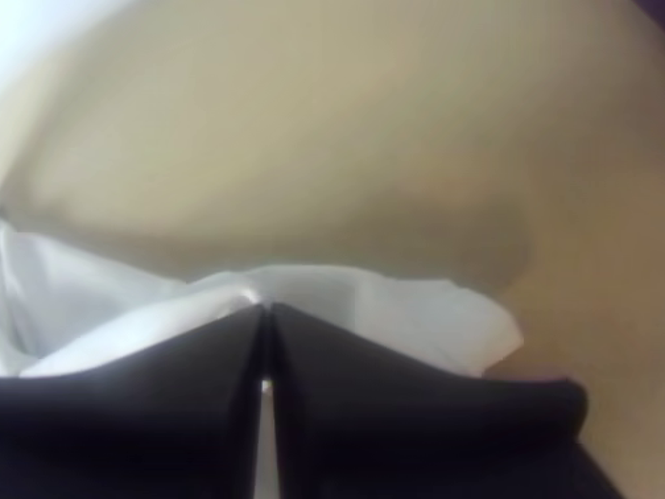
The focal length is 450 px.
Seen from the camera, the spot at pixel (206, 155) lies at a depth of 265 millimeters.
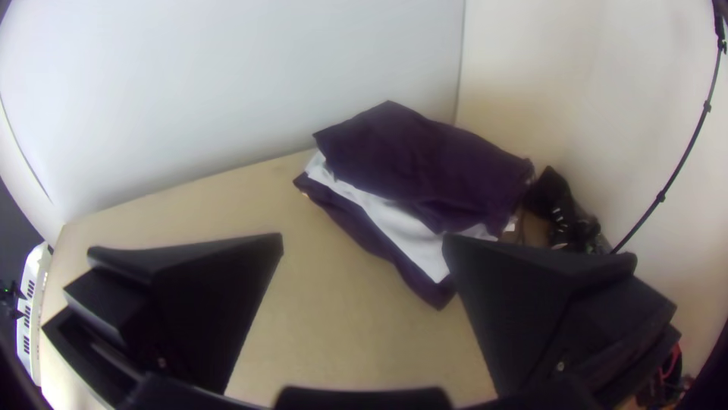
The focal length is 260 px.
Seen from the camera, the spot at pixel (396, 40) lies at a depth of 640 millimeters.
